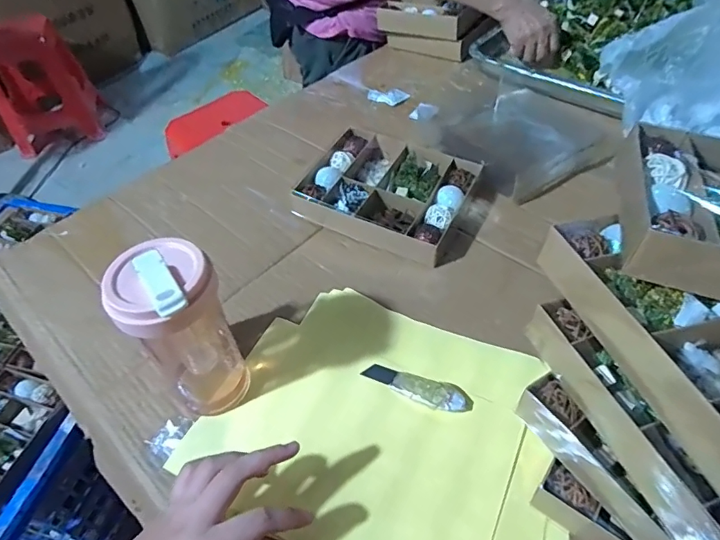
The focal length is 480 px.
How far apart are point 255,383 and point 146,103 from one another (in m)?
2.240

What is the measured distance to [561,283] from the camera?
0.372 meters

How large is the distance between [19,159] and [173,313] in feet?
7.668

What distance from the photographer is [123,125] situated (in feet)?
7.213

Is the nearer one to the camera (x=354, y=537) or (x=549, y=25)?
(x=354, y=537)

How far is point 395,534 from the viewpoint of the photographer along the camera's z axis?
1.281 feet

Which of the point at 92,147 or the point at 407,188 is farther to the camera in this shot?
the point at 92,147

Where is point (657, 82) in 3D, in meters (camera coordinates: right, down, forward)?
(0.385, -0.242, 0.618)

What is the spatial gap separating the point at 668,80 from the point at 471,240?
327mm

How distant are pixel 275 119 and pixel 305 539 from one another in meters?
0.600

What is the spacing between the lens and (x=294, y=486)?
0.418 m

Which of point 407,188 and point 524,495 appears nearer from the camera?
point 524,495

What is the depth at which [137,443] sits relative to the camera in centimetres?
46.6

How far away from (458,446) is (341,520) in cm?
12.0

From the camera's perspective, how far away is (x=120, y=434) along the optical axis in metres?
0.472

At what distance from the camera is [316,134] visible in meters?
0.729

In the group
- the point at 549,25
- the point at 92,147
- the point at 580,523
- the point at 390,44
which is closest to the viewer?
the point at 580,523

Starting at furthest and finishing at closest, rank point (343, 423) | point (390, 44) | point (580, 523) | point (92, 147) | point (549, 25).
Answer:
point (92, 147), point (390, 44), point (549, 25), point (343, 423), point (580, 523)

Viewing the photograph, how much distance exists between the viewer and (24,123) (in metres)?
2.250

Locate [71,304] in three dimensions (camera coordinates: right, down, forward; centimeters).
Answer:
(-34.8, 4.2, 57.8)

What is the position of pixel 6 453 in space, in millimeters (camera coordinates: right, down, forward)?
(-589, 305, 796)

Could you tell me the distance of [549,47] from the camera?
803mm

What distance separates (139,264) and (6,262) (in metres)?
0.385
